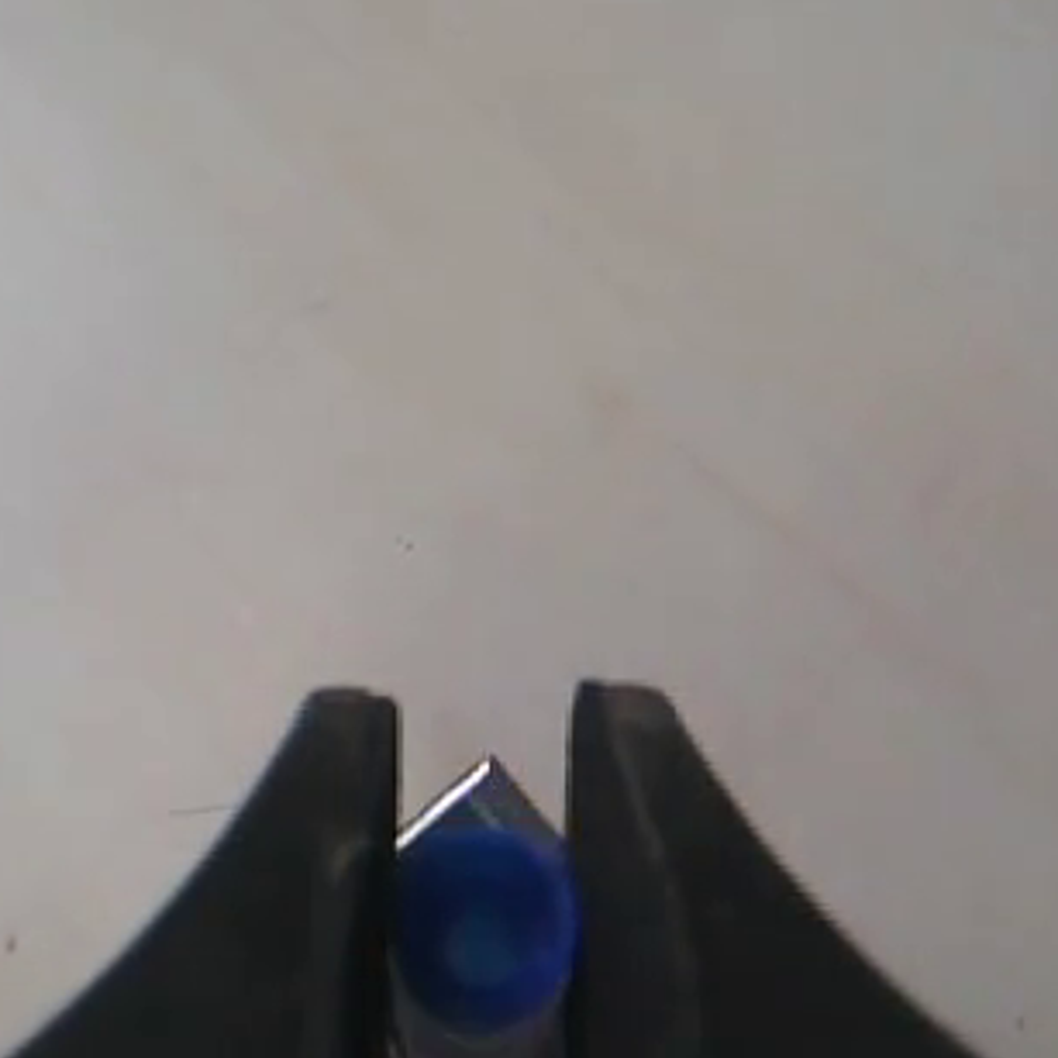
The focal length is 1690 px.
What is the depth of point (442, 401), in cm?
27.7
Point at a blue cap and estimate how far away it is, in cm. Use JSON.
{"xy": [480, 894], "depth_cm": 10.4}
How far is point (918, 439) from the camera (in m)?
0.280
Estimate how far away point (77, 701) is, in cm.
25.6
